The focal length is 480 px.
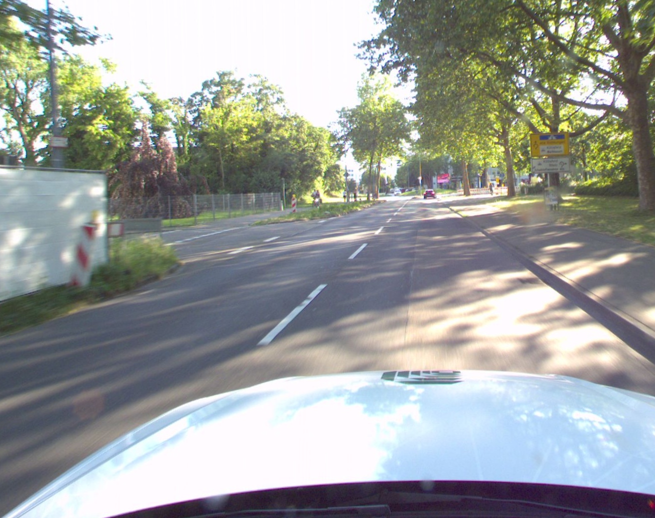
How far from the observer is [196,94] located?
64.3 metres

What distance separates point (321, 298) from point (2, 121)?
236 ft

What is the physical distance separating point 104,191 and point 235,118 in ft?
167

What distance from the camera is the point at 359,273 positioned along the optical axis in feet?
29.1

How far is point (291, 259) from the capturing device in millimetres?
11390

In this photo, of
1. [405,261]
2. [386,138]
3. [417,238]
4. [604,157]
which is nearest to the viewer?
[405,261]

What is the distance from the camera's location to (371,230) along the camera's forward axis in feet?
60.2

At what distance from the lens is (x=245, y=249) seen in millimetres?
14547

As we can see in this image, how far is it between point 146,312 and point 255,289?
155cm

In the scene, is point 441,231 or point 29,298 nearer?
point 29,298

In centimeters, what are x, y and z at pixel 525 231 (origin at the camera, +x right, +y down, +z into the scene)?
(623, -78, 1446)

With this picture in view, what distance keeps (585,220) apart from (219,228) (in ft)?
54.8

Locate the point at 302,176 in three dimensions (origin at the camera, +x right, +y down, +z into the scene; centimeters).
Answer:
(-306, -1162, 6955)

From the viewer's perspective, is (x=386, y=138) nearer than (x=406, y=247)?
No

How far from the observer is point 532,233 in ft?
45.5

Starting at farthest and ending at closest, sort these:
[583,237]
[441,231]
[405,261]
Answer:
[441,231]
[583,237]
[405,261]

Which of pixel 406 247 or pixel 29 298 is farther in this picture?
pixel 406 247

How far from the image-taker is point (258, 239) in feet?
58.3

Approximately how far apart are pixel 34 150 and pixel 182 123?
50.9ft

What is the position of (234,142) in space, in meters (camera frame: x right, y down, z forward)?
(-10.68, -13.77, 59.28)

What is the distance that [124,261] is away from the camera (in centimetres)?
1026

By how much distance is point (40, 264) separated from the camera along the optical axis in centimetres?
826

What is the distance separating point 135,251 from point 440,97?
76.9 feet
